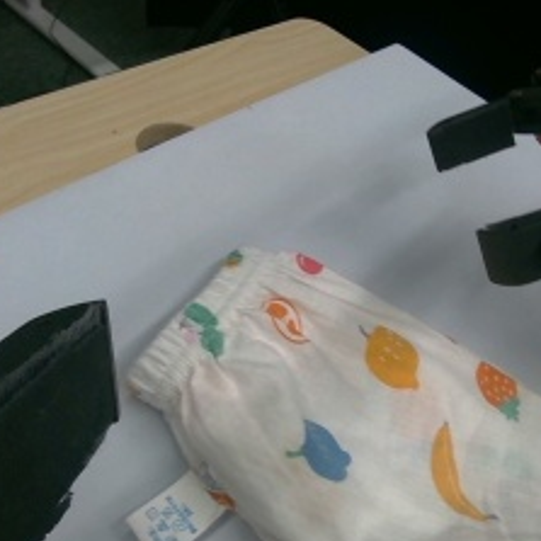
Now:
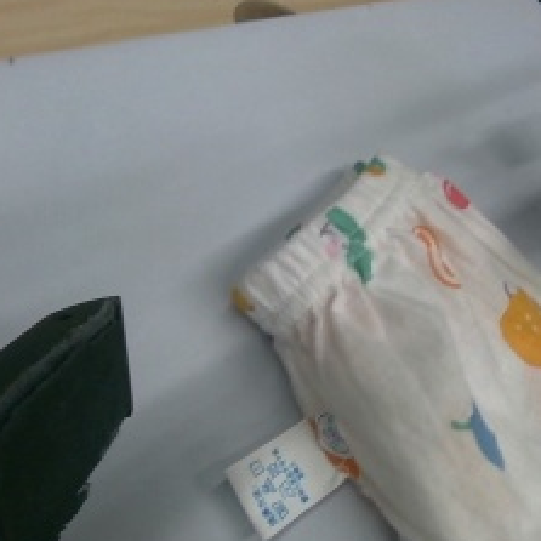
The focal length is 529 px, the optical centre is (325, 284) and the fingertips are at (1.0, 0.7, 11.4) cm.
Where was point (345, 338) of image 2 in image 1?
[200, 403]
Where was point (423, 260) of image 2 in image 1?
[270, 328]
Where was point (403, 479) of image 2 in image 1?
[255, 502]
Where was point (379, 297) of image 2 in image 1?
[229, 366]
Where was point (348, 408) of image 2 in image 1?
[211, 456]
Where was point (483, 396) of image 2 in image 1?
[341, 424]
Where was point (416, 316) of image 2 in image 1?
[258, 375]
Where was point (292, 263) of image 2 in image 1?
[159, 355]
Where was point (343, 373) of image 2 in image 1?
[201, 430]
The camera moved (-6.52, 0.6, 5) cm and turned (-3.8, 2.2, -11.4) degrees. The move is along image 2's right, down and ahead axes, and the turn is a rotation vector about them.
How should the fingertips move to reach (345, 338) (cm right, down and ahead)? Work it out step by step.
In image 1: (200, 403)
Lens distortion: small
With the camera's turn undone = (200, 403) rotated by (3.8, -2.2, 11.4) degrees = (162, 339)
Parallax in x = 162 − 345 = -183 px
Pixels from centre = 162 − 325 = -163 px
Depth = (focal length × move right − pixels from centre × move ahead) / parallax = (529 × (-6.52) − (-163) × 5) / (-183) = (-3449.08 − (-815)) / (-183) = -2634.08 / (-183) = 14.4 cm
Right of the camera = (x − centre x) × depth / focal length = (345 − 325) × 14.4 / 529 = 0.5 cm
Down from the camera = (y − centre y) × depth / focal length = (338 − 284) × 14.4 / 529 = 1.5 cm
From the fingertips = (right, down, depth) − fingertips = (0.5, 1.5, 14.4) − (1.0, 0.7, 11.4) = (-0.5, 0.8, 3.0) cm
Between the fingers? no
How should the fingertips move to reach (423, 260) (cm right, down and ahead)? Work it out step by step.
In image 1: (270, 328)
Lens distortion: small
With the camera's turn undone = (270, 328) rotated by (3.8, -2.2, 11.4) degrees = (246, 279)
Parallax in x = 246 − 423 = -177 px
Pixels from centre = 246 − 325 = -79 px
Depth = (focal length × move right − pixels from centre × move ahead) / parallax = (529 × (-6.52) − (-79) × 5) / (-177) = (-3449.08 − (-395)) / (-177) = -3054.08 / (-177) = 17.3 cm
Right of the camera = (x − centre x) × depth / focal length = (423 − 325) × 17.3 / 529 = 3.2 cm
Down from the camera = (y − centre y) × depth / focal length = (260 − 284) × 17.3 / 529 = -0.8 cm
From the fingertips = (right, down, depth) − fingertips = (3.2, -0.8, 17.3) − (1.0, 0.7, 11.4) = (2.2, -1.5, 5.9) cm
Between the fingers? no
